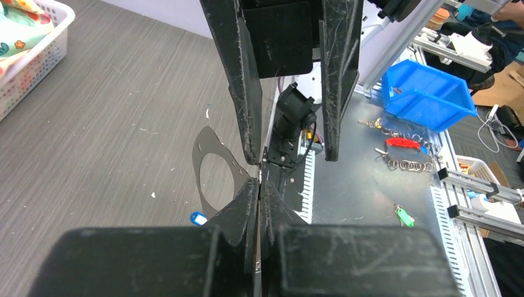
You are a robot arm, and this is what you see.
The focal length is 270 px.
The blue bin at (430, 100) is roughly 18.4 cm across.
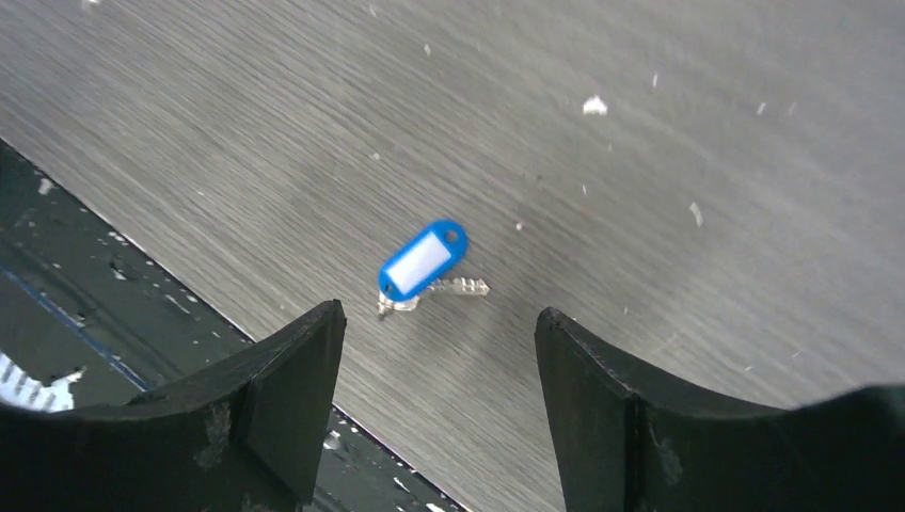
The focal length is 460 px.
The blue tag at (434, 250) is roughly 2.2 cm across.
